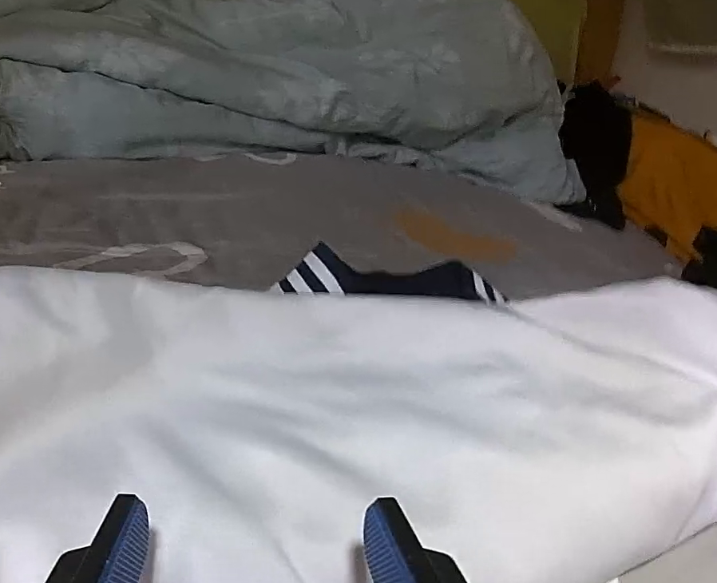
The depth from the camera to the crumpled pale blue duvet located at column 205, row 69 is 53.8 centimetres.
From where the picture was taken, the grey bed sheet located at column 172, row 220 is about 42.1 centimetres away.
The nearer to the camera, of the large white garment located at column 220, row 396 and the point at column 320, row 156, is the large white garment located at column 220, row 396.
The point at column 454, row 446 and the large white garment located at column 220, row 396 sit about 9.7 centimetres from each other.
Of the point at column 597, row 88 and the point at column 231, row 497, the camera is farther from the point at column 597, row 88.
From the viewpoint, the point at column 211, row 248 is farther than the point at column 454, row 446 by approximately 19.3 centimetres.
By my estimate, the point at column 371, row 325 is 25.1 centimetres from the camera.
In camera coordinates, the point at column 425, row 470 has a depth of 17.7 centimetres.
